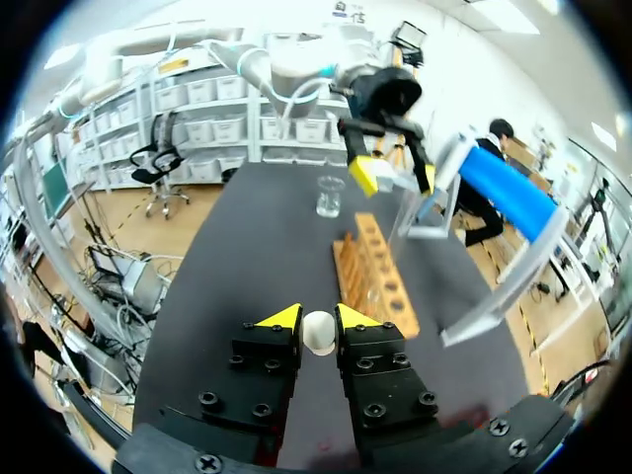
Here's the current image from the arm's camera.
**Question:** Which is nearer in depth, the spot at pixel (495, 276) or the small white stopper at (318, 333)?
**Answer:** small white stopper at (318, 333)

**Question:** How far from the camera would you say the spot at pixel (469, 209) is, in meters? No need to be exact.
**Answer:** 1.39

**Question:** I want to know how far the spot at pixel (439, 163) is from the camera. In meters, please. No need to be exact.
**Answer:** 0.37

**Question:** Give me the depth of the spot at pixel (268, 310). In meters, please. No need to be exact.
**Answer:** 0.31

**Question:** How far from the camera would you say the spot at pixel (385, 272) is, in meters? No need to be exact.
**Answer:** 0.28

